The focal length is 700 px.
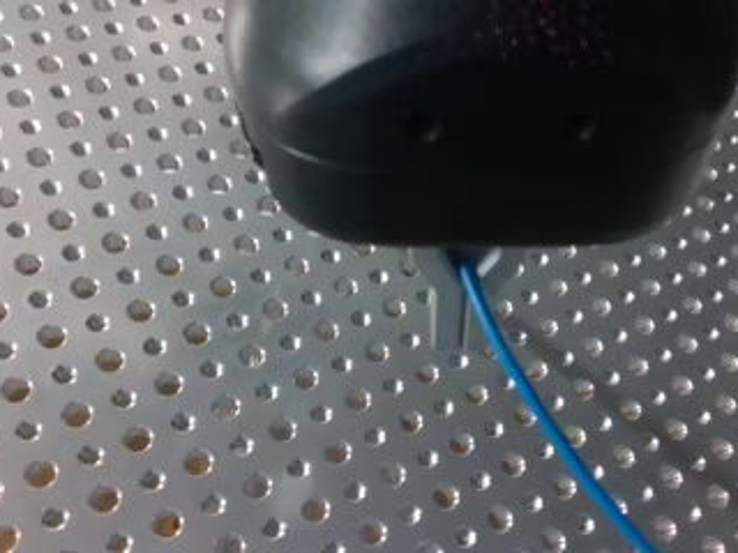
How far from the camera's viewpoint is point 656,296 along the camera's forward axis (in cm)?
29.5

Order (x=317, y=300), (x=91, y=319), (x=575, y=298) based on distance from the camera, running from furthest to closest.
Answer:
1. (x=575, y=298)
2. (x=317, y=300)
3. (x=91, y=319)

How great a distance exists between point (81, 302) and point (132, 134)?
73 millimetres

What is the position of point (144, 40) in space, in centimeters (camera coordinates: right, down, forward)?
(-9.3, -9.8, 30.2)

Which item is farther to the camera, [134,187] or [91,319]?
[134,187]

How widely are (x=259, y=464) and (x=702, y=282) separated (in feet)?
0.679

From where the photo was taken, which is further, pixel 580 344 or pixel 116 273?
pixel 580 344

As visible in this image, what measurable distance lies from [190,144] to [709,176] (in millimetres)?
242

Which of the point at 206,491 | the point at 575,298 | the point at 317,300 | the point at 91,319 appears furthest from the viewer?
the point at 575,298

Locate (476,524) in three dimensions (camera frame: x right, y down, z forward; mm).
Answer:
(36, 84, 233)

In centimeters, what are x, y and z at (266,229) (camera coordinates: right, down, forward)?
(-3.9, -1.8, 27.1)

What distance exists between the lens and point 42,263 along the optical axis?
0.247 metres

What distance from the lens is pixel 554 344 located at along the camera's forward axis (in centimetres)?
27.3

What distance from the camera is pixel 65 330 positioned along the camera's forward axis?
9.33 inches

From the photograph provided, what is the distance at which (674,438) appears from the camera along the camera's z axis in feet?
0.867

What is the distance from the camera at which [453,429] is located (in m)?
0.247

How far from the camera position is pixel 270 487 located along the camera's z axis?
0.226m

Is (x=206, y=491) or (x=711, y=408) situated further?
(x=711, y=408)

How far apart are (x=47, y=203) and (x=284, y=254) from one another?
3.32 inches

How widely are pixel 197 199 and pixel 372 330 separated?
0.273 feet

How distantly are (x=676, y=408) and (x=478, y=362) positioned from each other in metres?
0.083

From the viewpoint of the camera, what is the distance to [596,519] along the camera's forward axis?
242 millimetres

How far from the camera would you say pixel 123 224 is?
10.20 inches
